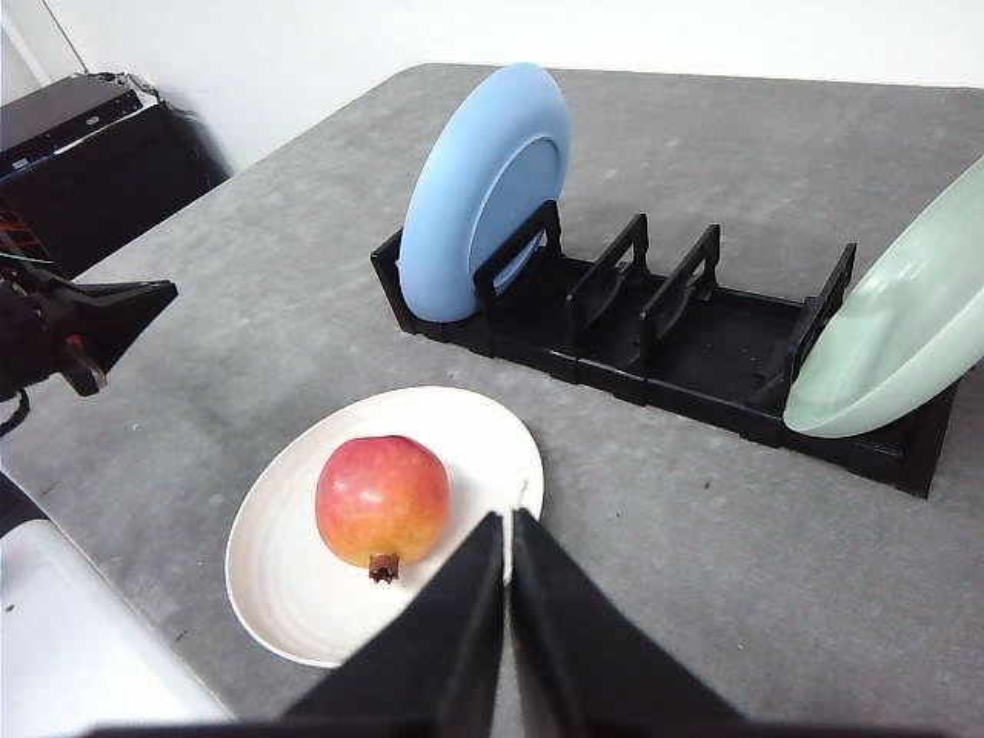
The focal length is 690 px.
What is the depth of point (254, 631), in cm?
38.5
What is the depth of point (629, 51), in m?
0.860
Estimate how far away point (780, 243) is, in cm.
56.1
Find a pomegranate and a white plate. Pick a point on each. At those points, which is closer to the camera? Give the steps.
Pomegranate: at (382, 500), depth ≈ 37.7 cm
White plate: at (292, 569), depth ≈ 42.6 cm
Comparison: 37.7 < 42.6
Closer: pomegranate
